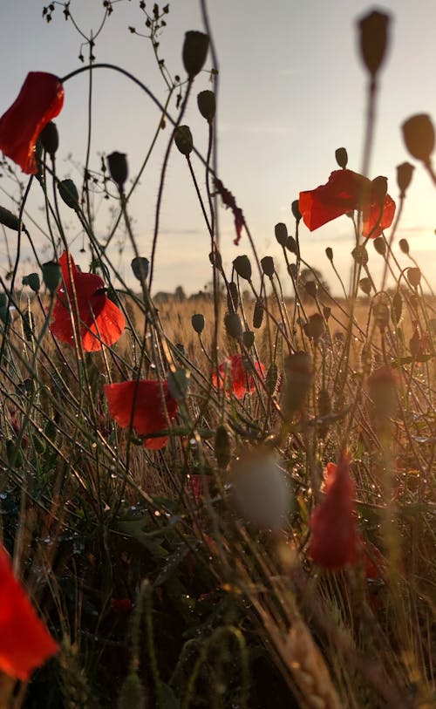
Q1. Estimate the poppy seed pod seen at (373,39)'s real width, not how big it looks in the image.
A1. 0.3 inches

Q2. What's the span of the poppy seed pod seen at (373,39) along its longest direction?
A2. 0.8 inches

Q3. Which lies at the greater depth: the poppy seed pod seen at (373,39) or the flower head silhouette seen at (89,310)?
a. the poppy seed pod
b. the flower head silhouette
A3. b. the flower head silhouette

